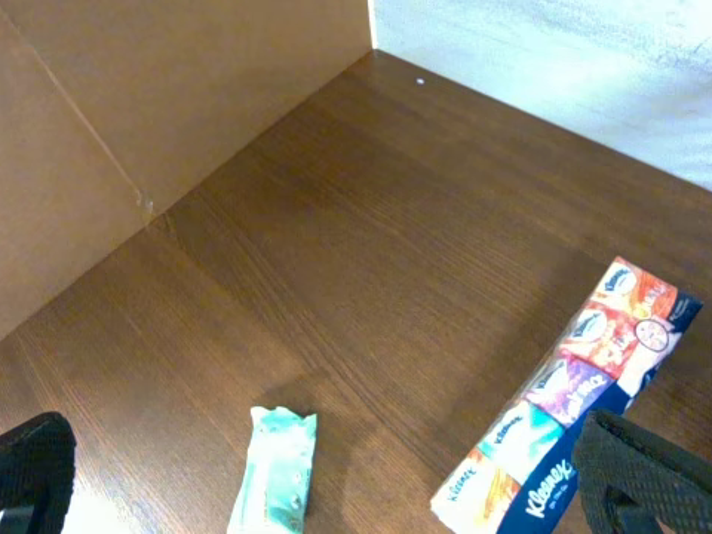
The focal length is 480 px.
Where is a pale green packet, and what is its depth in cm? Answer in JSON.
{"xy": [275, 488], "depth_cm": 38.1}
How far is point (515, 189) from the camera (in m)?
0.55
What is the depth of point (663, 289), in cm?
39.8
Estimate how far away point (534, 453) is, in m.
0.34
